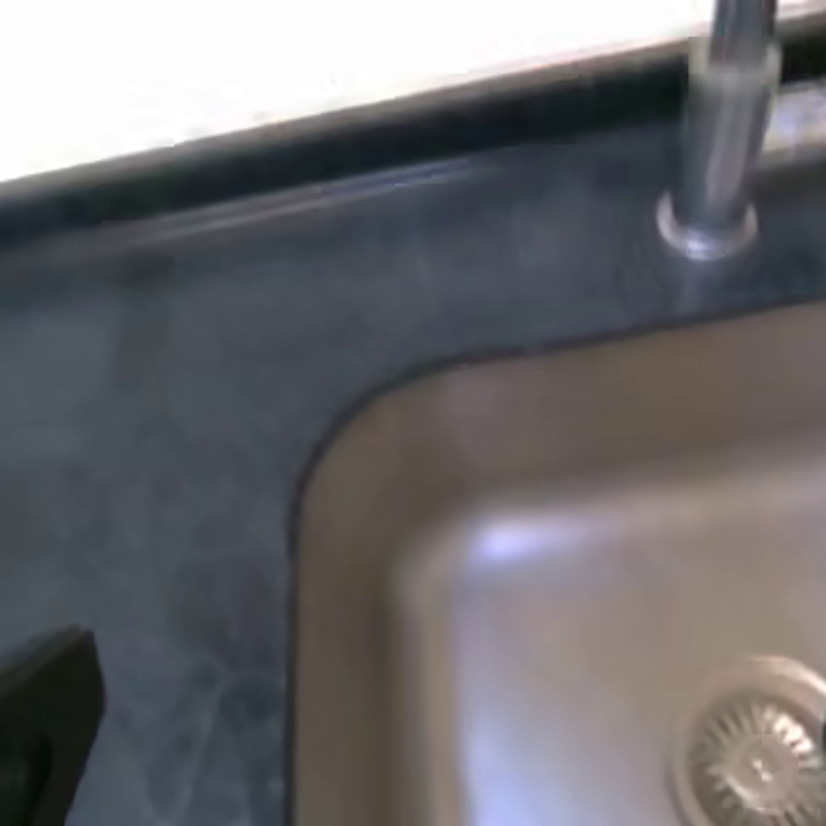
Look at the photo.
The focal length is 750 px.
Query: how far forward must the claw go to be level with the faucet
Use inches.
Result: 9.5 inches.
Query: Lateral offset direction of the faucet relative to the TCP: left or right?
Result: Right.
